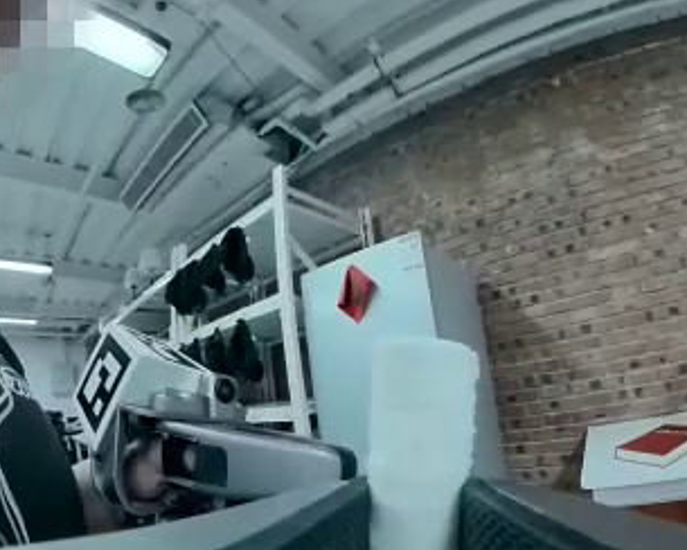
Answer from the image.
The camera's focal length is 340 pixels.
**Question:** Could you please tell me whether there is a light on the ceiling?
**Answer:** Yes, there is.

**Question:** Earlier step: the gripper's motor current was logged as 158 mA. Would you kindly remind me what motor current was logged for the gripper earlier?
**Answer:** 158 mA

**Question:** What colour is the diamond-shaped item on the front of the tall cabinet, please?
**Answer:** Red

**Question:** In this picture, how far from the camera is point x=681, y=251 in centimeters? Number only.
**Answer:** 94.5

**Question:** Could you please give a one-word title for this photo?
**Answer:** Workshop

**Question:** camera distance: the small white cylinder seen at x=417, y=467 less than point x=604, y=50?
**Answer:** Yes

